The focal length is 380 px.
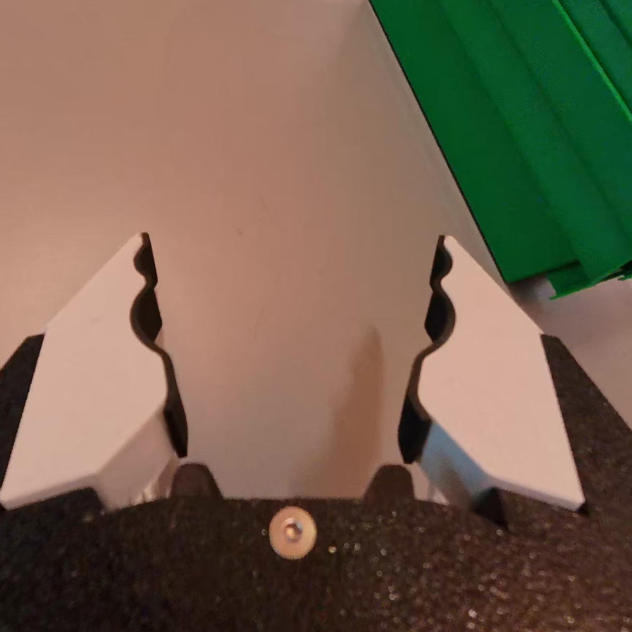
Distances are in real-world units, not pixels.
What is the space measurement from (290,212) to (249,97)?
0.08 metres

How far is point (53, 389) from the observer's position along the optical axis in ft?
0.24

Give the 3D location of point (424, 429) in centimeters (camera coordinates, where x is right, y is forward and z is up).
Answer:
(1.9, 7.4, -2.0)

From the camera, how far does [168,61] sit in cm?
19.9

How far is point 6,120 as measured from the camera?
0.16m

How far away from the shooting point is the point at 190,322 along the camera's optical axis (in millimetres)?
171

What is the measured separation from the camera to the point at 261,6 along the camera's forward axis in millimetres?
239

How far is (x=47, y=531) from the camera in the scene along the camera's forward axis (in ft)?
0.18

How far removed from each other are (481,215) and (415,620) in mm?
258

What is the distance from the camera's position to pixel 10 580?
0.05 metres

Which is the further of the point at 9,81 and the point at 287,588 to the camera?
the point at 9,81

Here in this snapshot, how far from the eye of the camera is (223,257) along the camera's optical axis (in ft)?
0.61

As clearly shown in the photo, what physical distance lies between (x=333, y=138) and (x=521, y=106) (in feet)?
0.36

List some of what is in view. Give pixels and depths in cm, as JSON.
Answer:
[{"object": "table", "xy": [87, 62], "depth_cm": 17.9}]

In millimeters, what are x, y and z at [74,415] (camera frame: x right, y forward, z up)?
(-44, 69, -17)

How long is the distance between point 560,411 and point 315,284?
0.14 meters
